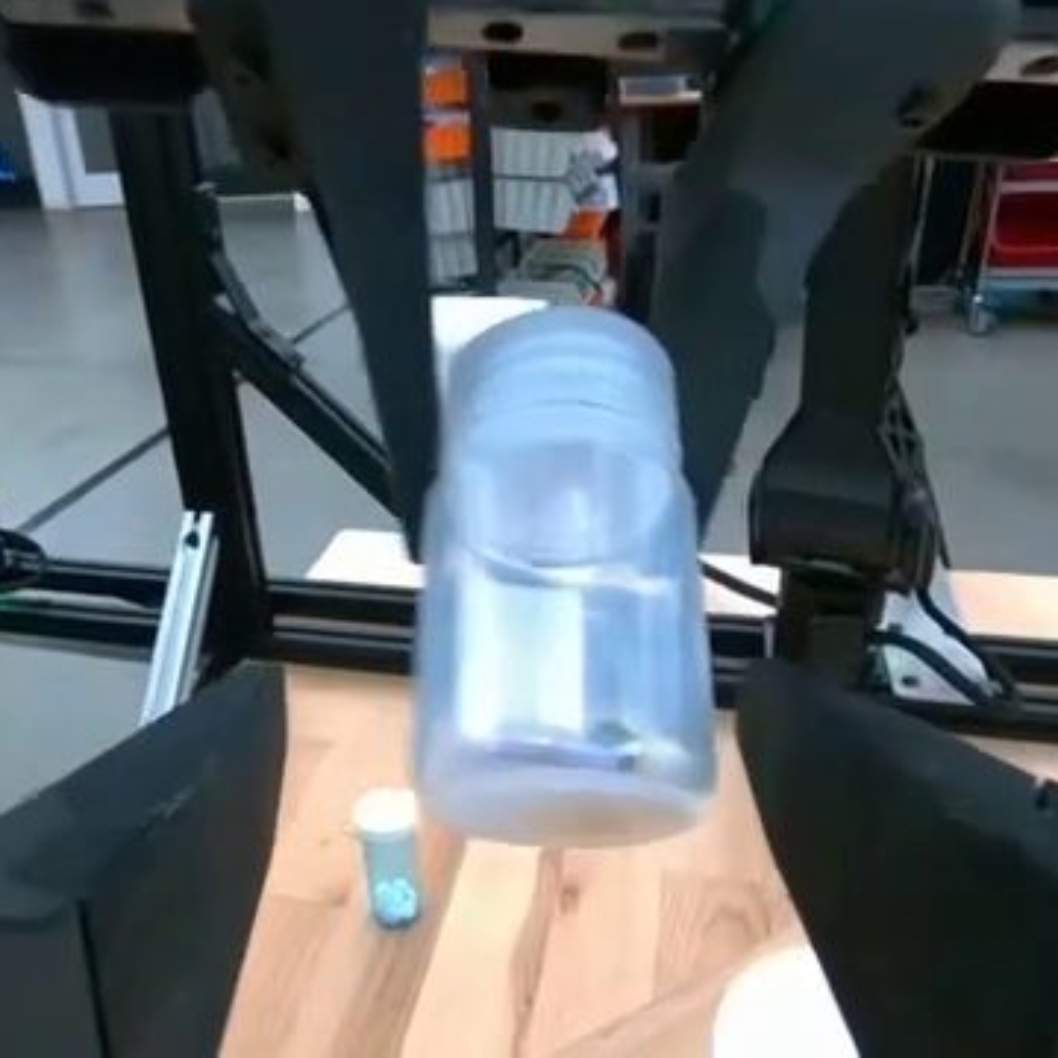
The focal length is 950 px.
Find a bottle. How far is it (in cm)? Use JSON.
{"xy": [562, 630], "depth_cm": 10.1}
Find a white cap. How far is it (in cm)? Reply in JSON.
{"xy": [386, 818], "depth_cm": 39.8}
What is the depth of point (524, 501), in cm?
10.9
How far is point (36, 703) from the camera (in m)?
2.019
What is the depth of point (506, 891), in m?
0.435
